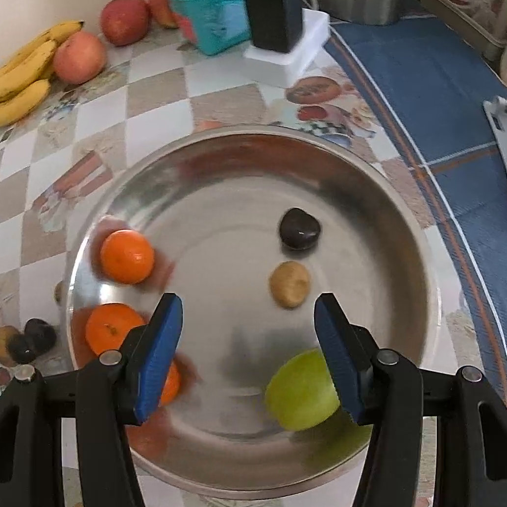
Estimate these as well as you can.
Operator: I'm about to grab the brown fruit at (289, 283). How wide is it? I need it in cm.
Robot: 2.5cm
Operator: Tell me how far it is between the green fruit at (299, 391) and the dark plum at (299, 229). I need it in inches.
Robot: 3.7in
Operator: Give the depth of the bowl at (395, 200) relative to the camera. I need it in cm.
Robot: 16.5cm
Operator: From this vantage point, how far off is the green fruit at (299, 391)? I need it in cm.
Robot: 13.1cm
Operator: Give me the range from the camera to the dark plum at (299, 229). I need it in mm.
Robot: 183mm
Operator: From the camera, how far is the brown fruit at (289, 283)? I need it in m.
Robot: 0.167m
